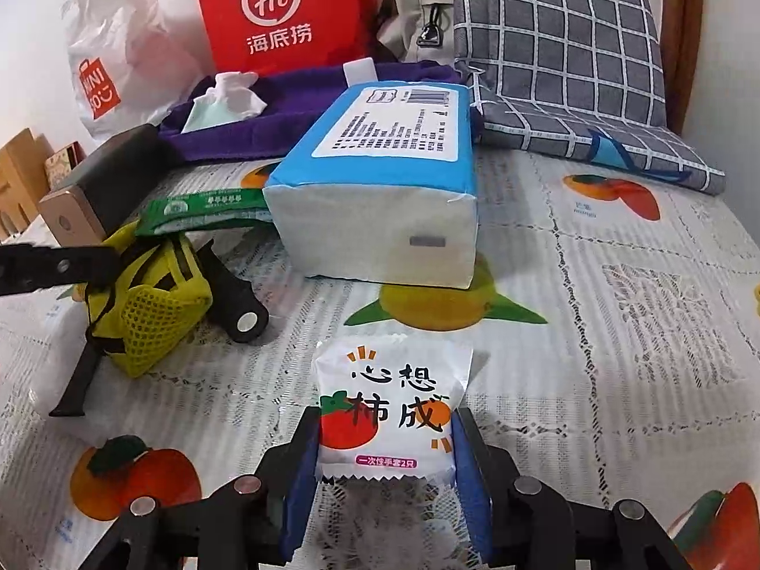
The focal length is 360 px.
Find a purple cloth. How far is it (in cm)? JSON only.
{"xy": [298, 96], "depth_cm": 38.6}
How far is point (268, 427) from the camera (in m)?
0.13
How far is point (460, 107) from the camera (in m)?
0.18
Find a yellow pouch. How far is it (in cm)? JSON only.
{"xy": [159, 296], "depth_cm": 13.6}
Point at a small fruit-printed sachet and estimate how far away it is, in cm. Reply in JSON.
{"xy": [391, 393], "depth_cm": 12.0}
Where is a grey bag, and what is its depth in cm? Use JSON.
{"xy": [401, 31], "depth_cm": 34.9}
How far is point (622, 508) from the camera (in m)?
0.06
